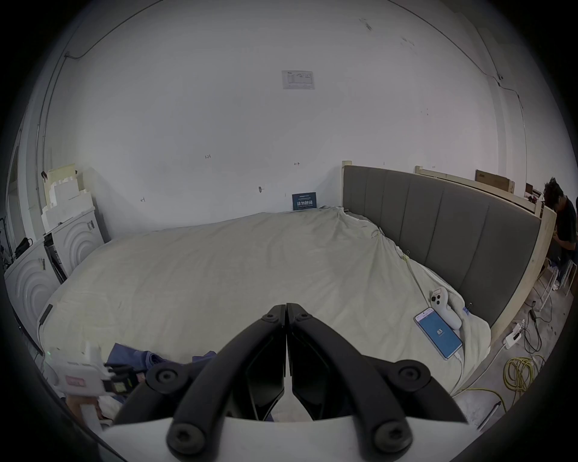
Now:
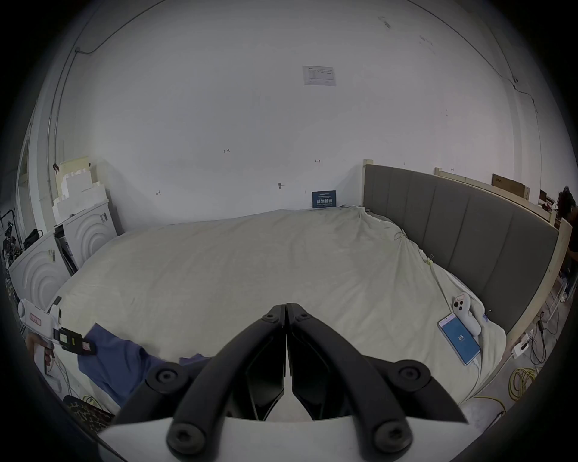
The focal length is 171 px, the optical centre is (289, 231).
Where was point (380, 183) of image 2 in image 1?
[357, 183]
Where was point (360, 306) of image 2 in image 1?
[334, 303]
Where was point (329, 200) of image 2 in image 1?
[310, 202]
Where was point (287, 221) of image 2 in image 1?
[267, 223]
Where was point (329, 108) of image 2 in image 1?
[307, 111]
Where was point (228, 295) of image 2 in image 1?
[207, 296]
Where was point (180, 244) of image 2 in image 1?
[164, 250]
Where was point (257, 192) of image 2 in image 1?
[238, 196]
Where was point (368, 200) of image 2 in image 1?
[347, 200]
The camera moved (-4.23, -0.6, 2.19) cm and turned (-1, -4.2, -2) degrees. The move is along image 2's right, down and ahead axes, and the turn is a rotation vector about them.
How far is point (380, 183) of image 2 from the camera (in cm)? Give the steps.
Same point in image 1: (357, 183)
Lens distortion: too large to triangulate
Depth ≈ 85.9 cm
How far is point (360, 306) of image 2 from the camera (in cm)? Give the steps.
Same point in image 1: (334, 303)
Lens distortion: too large to triangulate
Depth ≈ 39.1 cm
